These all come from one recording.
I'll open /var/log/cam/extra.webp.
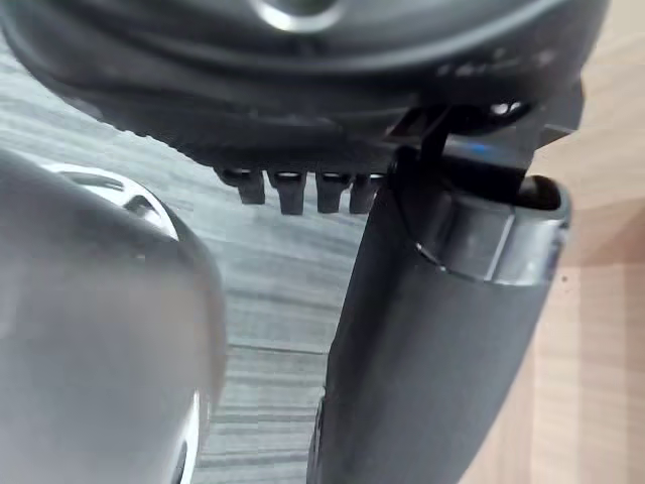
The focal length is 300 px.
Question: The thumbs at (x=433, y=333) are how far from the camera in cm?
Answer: The thumbs at (x=433, y=333) sit 5 cm from the camera.

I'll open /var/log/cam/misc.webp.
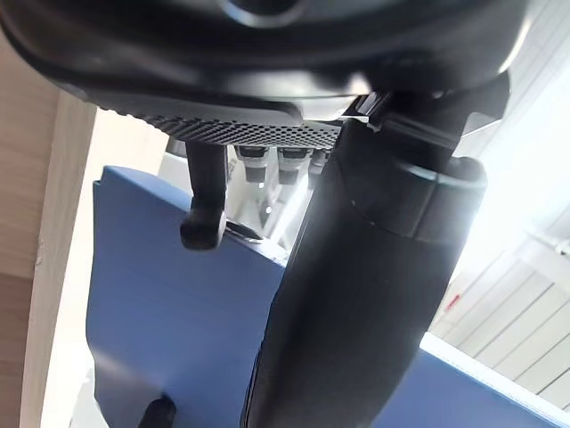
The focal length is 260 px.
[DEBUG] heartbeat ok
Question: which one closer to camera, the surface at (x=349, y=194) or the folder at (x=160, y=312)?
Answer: Of the surface at (x=349, y=194) and the folder at (x=160, y=312), the lower depth value goes to the surface at (x=349, y=194).

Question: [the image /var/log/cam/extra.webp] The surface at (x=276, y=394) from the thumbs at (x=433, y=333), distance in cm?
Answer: Straight-line distance, the surface at (x=276, y=394) to the thumbs at (x=433, y=333): 62 cm.

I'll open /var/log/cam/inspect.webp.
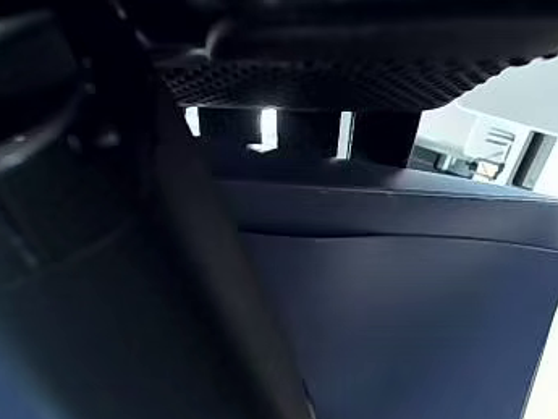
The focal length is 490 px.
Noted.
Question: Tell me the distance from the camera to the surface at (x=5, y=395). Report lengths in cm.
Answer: Seen from the camera, the surface at (x=5, y=395) lies at a depth of 7 cm.

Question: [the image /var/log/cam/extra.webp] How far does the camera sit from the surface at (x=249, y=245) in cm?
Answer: The range from the camera to the surface at (x=249, y=245) is 60 cm.

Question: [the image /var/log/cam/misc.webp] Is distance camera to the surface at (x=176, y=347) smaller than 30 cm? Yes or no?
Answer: Yes

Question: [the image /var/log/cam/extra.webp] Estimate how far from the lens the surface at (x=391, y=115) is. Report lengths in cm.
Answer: From where the picture was taken, the surface at (x=391, y=115) is about 5 cm away.

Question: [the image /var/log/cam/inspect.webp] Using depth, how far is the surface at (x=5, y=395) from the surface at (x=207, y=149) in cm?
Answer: The segment joining the surface at (x=5, y=395) and the surface at (x=207, y=149) has a length of 5 cm.

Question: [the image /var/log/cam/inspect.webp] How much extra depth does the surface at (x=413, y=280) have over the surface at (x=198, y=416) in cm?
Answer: The camera's distance to the surface at (x=413, y=280) is greater than its distance to the surface at (x=198, y=416) by 4 cm.

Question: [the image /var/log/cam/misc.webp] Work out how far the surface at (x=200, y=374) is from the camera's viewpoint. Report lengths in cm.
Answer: From the lens, the surface at (x=200, y=374) is about 14 cm away.

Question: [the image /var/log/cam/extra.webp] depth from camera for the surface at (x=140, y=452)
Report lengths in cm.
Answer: Measured from the camera, the surface at (x=140, y=452) is 9 cm away.

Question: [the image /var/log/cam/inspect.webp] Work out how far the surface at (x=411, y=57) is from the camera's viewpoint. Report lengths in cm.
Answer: The depth of the surface at (x=411, y=57) is 6 cm.

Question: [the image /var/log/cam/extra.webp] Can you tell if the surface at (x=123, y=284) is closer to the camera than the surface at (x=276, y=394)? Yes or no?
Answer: Yes

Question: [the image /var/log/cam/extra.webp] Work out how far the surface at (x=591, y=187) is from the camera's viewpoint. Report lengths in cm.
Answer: Along the camera's viewing axis, the surface at (x=591, y=187) is 44 cm out.

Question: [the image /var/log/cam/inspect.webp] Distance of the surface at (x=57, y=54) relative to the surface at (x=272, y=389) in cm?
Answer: From the surface at (x=272, y=389) to the surface at (x=57, y=54) it is 5 cm.

